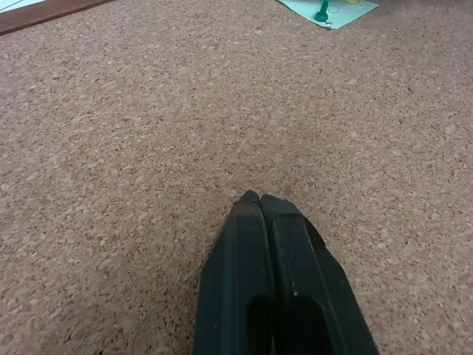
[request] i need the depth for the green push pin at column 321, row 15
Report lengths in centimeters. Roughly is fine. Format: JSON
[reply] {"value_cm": 17}
